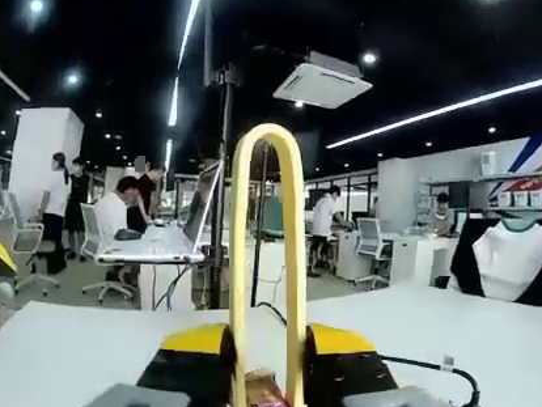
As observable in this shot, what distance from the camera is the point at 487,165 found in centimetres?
366.8

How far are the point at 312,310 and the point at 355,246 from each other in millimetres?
3452

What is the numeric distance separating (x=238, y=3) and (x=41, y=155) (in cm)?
374.3

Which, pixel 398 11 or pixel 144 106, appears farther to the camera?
pixel 144 106

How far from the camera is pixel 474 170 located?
4.088 metres

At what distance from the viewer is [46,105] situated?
356.4cm

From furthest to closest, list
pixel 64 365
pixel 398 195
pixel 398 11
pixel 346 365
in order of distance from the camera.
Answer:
1. pixel 398 195
2. pixel 398 11
3. pixel 64 365
4. pixel 346 365

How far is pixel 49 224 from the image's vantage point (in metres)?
2.698

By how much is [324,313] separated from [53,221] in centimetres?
361.4

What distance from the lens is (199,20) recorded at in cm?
190.0

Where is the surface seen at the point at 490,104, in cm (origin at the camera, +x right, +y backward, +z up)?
(347.3, -312.3, 156.2)

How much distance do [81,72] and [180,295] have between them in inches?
136.46

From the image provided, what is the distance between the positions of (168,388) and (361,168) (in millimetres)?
6326

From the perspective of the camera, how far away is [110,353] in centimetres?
32.1

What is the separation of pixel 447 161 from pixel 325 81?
343.5 cm

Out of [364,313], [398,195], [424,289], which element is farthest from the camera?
[398,195]

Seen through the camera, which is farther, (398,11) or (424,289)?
(398,11)

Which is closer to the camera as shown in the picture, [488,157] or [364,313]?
[364,313]

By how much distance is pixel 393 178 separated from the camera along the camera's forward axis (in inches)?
222.35

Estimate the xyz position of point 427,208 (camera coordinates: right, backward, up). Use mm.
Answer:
(3188, -4988, -111)

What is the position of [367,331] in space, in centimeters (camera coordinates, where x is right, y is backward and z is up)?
(19.7, -49.8, -26.3)

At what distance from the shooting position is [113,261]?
0.556m

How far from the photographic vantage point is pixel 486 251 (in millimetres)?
731
